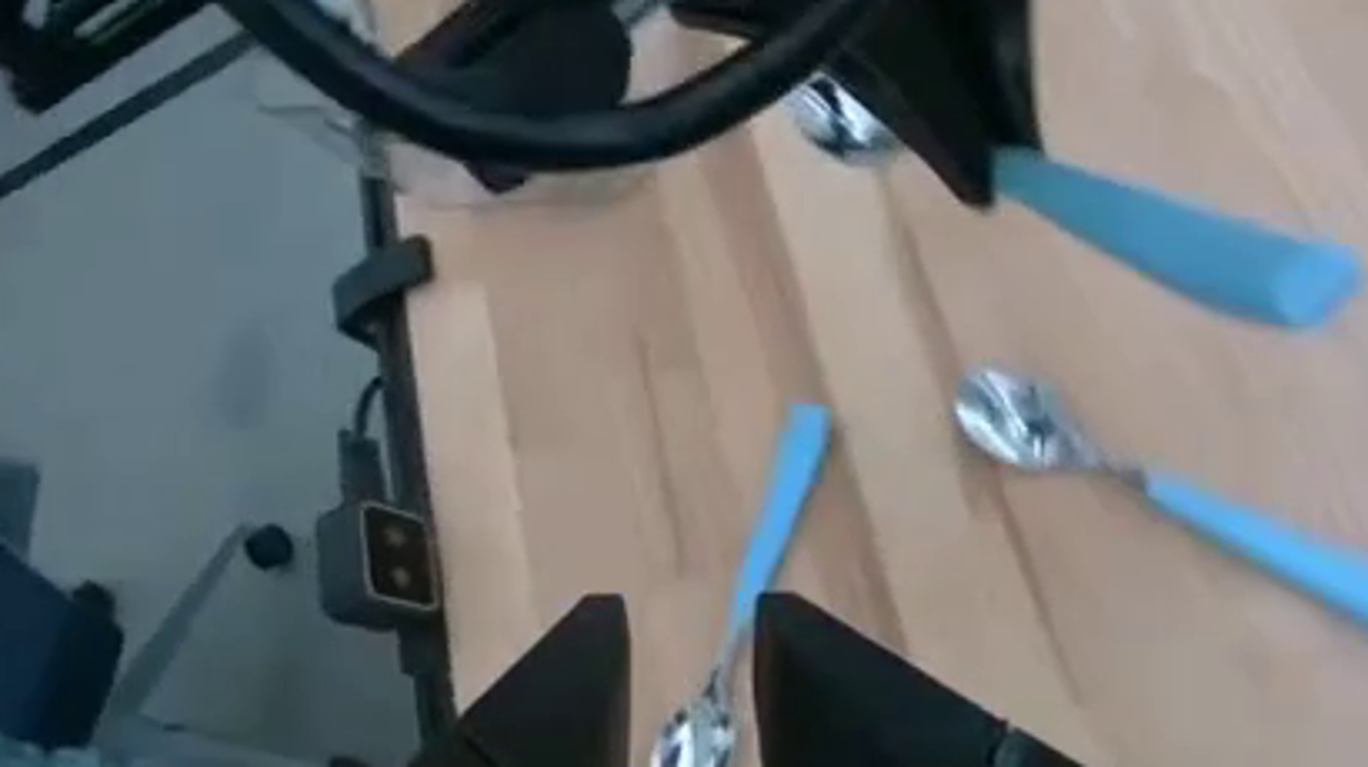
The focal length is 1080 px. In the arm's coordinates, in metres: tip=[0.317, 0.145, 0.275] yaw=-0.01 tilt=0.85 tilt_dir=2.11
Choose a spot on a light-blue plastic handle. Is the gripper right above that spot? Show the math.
Light-blue plastic handle: pixel (1279, 278)
Where the gripper would land: (1071, 761)
Offset right in the picture ≈ 0.064 m
Offset up in the picture ≈ 0.062 m
Picture right, in the arm's axes = (cos(yaw), sin(yaw)) = (cos(-0.01), sin(-0.01)) = (1.000, -0.010)
Picture up, in the arm's axes = (-sin(yaw), cos(yaw)) = (0.010, 1.000)
Move = offset right × picture right + offset up × picture up = 0.064 × (1.000, -0.010) + 0.062 × (0.010, 1.000) = (0.065, 0.061) m
Target = tip + move = (0.317, 0.145) + (0.065, 0.061) = (0.382, 0.206) m
Length of the move = √(0.065² + 0.061²) = 0.089 m
Lined up (within 0.02 m)? 0.089 ≥ 0.02, so no
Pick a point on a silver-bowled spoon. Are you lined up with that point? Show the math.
Silver-bowled spoon: pixel (1019, 425)
Where the gripper would land: (1071, 761)
Offset right in the picture ≈ -0.001 m
Offset up in the picture ≈ 0.112 m
Picture right, in the arm's axes = (cos(yaw), sin(yaw)) = (cos(-0.01), sin(-0.01)) = (1.000, -0.010)
Picture up, in the arm's axes = (-sin(yaw), cos(yaw)) = (0.010, 1.000)
Move = offset right × picture right + offset up × picture up = -0.001 × (1.000, -0.010) + 0.112 × (0.010, 1.000) = (0.000, 0.112) m
Target = tip + move = (0.317, 0.145) + (0.000, 0.112) = (0.317, 0.257) m
Length of the move = √(0.000² + 0.112²) = 0.112 m
Lined up (within 0.02 m)? 0.112 ≥ 0.02, so no
